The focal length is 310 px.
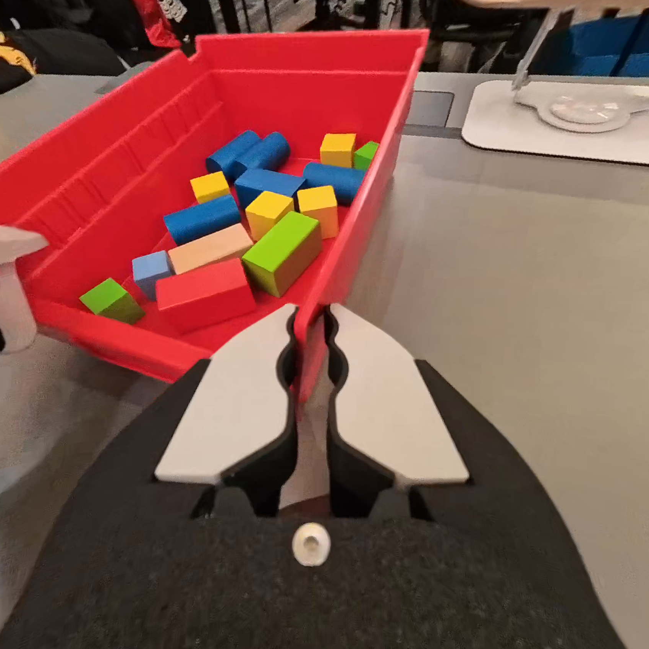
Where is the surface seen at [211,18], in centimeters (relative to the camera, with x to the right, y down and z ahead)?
(-53.7, -144.4, 147.3)

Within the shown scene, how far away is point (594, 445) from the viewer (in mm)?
169

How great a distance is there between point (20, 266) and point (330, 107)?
28.4cm

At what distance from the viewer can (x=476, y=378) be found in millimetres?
195

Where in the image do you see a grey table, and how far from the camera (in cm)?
[523,282], 23.5 cm

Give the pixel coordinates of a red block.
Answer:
(204, 295)

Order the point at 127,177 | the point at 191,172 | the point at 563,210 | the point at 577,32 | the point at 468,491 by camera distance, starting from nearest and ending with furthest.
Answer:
the point at 468,491 → the point at 127,177 → the point at 563,210 → the point at 191,172 → the point at 577,32

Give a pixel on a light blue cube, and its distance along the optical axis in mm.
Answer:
[150,268], 227 mm

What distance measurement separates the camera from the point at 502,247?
25.7 centimetres

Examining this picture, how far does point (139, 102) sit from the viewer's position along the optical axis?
24.8 centimetres

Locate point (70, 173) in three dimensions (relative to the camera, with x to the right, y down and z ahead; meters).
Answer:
(-0.178, -0.105, 0.211)

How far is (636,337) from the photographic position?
0.204 meters

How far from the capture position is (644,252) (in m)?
0.243

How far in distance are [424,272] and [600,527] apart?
177 mm

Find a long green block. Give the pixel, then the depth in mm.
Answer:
[284, 251], 223 mm

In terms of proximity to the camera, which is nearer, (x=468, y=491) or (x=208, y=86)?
(x=468, y=491)

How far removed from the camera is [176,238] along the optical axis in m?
0.257

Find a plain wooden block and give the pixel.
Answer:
[210, 247]

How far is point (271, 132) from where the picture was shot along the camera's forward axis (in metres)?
0.335

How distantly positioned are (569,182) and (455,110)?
0.172 metres

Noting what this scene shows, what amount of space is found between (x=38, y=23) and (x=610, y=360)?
3142 mm
